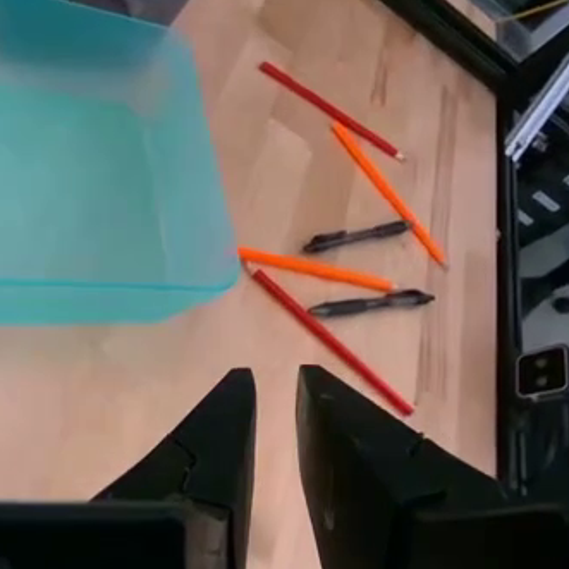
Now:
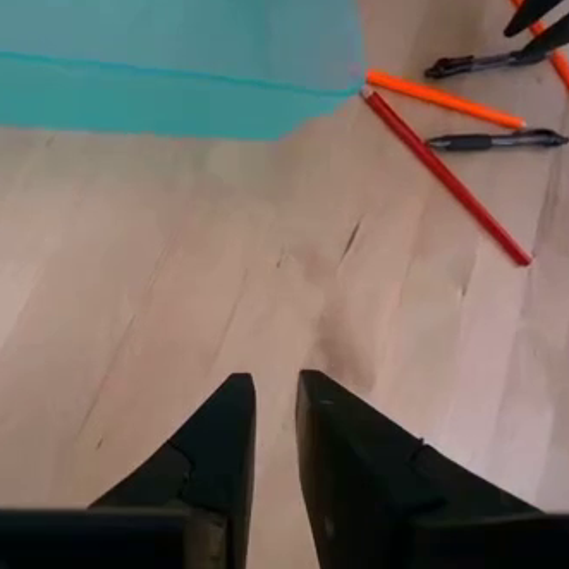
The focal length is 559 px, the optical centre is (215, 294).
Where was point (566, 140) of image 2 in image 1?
[432, 297]
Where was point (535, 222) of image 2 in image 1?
[414, 374]
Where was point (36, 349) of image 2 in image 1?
out of view
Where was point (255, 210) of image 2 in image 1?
[151, 386]
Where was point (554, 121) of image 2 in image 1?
[420, 281]
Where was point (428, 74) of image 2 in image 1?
[306, 249]
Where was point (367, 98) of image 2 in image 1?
[252, 275]
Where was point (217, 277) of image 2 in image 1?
[115, 455]
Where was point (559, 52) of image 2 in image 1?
[419, 223]
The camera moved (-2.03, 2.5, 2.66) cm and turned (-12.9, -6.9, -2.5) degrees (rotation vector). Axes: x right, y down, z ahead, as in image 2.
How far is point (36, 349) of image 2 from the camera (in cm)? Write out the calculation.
In image 1: out of view, so can't triangulate
Depth: about 25.5 cm
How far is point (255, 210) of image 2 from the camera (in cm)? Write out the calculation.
In image 1: (151, 386)
Lens distortion: small
Without the rotation = (151, 386) rotated by (12.9, 6.9, 2.5) degrees = (218, 258)
Shift in y = 258 - 210 = 48 px
Pixels from centre = 258 - 294 = -36 px
Depth = (focal length * move down - pixels from centre * move ahead) / shift = (559 * 2.5 - (-36) * 2.66) / 48 = (1397.5 - (-95.76)) / 48 = 1493.26 / 48 = 31.1 cm
